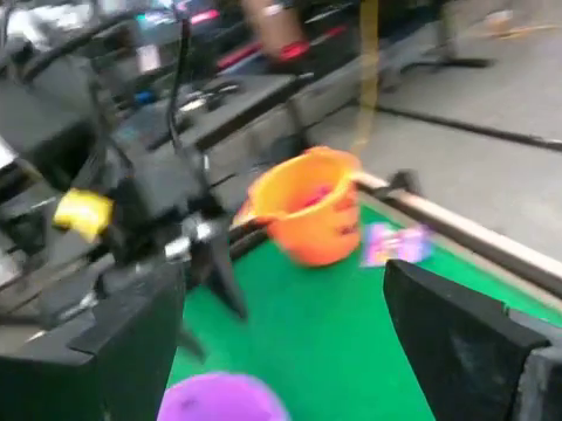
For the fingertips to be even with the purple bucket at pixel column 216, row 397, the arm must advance 19 centimeters.
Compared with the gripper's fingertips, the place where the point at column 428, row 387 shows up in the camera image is lower.
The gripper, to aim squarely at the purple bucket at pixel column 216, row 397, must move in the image down.
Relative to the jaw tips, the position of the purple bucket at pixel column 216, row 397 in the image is lower.
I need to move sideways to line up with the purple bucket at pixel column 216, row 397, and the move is 5 centimeters to the left.
